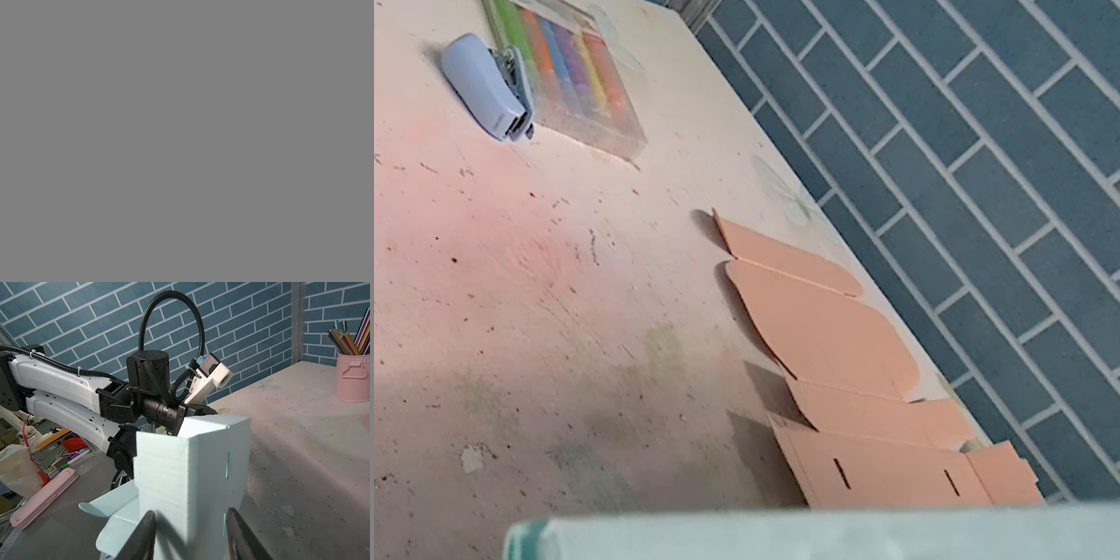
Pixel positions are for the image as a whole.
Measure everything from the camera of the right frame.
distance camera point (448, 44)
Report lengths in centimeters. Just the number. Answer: 47
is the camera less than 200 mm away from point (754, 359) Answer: no
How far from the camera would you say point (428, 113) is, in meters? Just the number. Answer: 0.41
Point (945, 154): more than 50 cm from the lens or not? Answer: yes
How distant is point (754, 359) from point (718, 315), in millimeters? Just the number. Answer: 36
